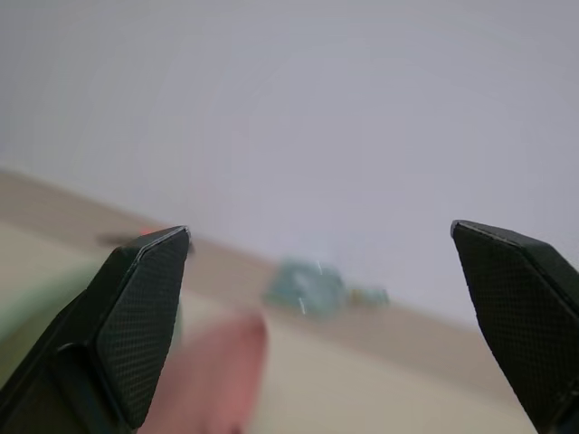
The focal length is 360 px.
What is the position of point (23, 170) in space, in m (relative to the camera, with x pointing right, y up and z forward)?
(-0.635, 0.113, 0.858)

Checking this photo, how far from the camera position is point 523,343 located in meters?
0.071

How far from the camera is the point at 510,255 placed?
7.5 cm

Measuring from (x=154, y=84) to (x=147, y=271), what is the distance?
2.646 ft

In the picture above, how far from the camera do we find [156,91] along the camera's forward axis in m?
0.778

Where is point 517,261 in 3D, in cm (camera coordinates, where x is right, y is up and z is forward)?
(4.8, -0.9, 7.2)

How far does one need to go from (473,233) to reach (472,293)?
1.6cm

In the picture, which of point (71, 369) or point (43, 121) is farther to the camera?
point (43, 121)

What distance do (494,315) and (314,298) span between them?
0.512m

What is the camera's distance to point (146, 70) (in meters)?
0.774

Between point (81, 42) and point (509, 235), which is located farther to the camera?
point (81, 42)

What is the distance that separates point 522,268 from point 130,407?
81 mm

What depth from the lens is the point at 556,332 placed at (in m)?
0.062

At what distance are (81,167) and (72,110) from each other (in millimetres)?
130

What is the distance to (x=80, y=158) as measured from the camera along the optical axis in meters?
0.824

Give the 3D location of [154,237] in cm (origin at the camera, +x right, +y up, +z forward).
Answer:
(-3.1, -0.5, 8.5)

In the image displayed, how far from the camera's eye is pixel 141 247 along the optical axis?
0.244 ft

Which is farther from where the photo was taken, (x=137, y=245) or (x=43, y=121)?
(x=43, y=121)

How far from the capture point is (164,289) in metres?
0.082

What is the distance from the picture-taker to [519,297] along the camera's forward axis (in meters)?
0.072

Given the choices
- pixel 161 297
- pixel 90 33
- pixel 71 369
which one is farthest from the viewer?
pixel 90 33

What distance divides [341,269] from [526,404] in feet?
2.108

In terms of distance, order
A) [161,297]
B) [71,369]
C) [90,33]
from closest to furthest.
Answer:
[71,369], [161,297], [90,33]
